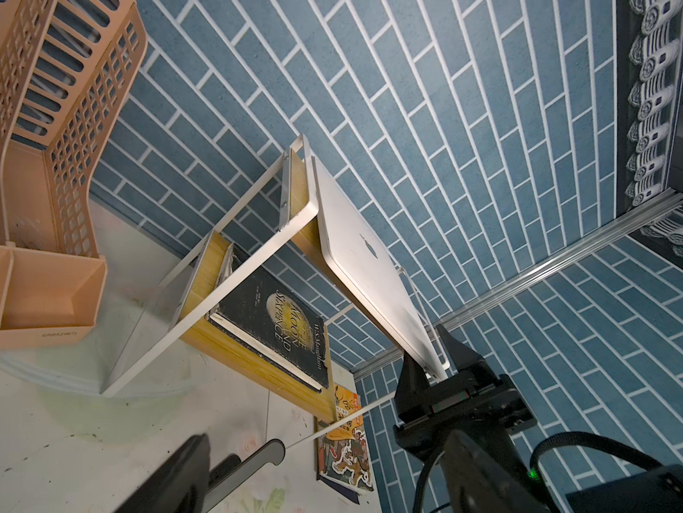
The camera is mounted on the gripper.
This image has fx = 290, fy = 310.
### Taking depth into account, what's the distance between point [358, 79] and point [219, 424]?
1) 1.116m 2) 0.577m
2)

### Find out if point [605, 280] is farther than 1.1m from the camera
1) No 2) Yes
1)

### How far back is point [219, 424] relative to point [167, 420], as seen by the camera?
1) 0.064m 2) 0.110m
1)

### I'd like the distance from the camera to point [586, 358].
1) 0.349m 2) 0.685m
2)

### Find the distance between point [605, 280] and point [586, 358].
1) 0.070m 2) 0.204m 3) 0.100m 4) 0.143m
2)

